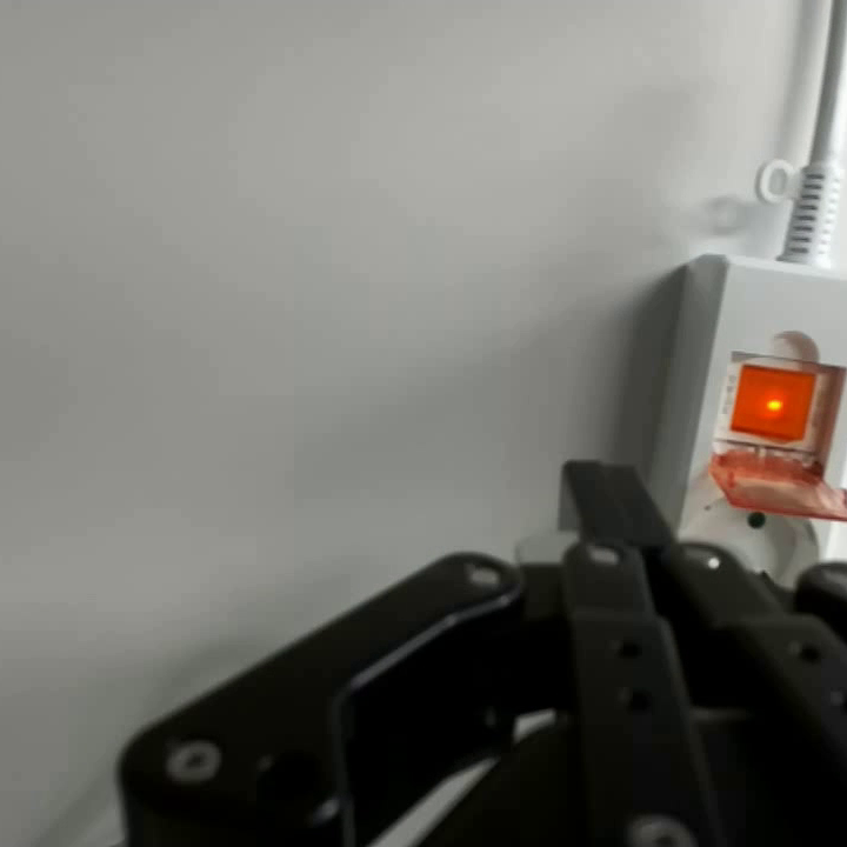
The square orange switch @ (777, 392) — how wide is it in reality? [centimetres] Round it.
About 2 cm
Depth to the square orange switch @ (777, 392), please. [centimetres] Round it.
About 25 cm
